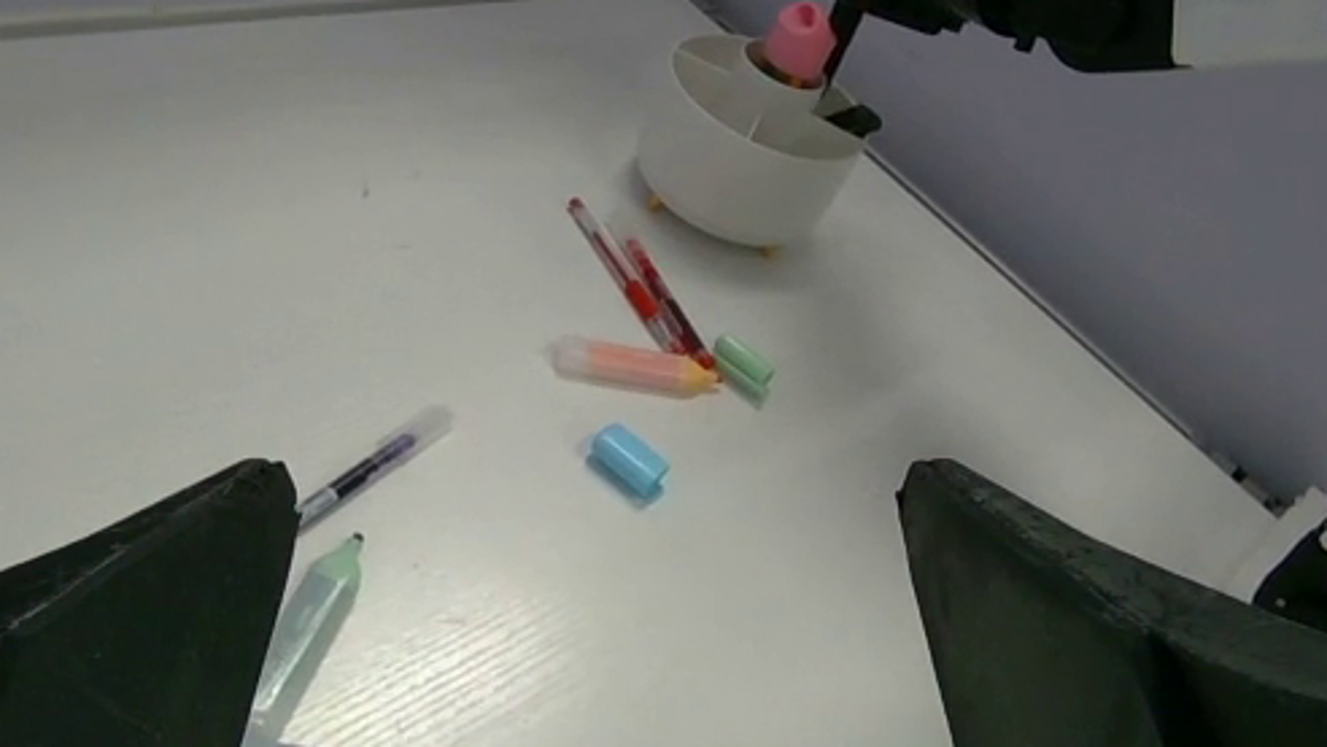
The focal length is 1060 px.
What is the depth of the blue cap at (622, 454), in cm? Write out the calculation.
True size: about 4.4 cm
Endpoints: (597, 434), (662, 487)
Apparent size = sqrt((662 - 597)^2 + (487 - 434)^2) = 84 px
Distance from the camera = focal length * true size / apparent size = 1060 * 4.4 / 84 = 55.5 cm
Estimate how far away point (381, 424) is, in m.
0.537
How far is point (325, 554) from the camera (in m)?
0.475
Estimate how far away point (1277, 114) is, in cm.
74.2
